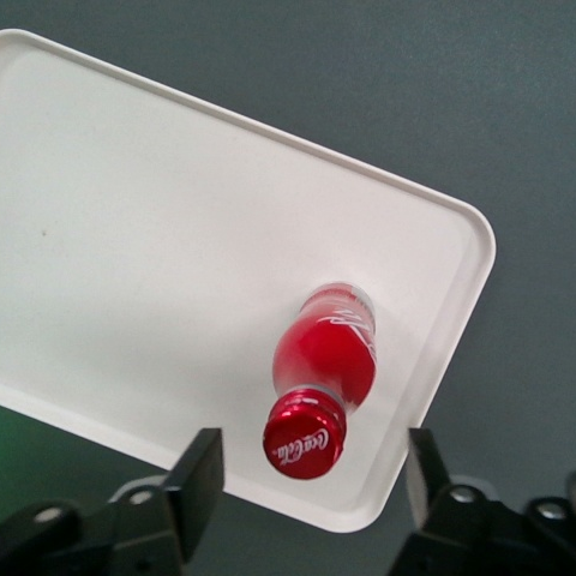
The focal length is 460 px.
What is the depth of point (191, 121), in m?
0.311
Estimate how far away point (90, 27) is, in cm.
30.3
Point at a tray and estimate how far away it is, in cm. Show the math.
Location: (144, 233)
Opposite edges: (119, 450), (248, 119)
Span in pixels = sqrt((248 - 119)**2 + (450 - 119)**2) = 355 px
Actual span ~ 26.4 cm
Distance from the camera = focal length * actual span / span in pixels = 460 * 26.4 / 355 = 34.2 cm
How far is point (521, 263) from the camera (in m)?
0.318
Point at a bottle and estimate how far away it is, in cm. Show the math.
Location: (325, 353)
Opposite edges: (273, 359), (364, 400)
Span in pixels = sqrt((364 - 273)**2 + (400 - 359)**2) = 100 px
Actual span ~ 4.3 cm
Distance from the camera = focal length * actual span / span in pixels = 460 * 4.3 / 100 = 19.8 cm
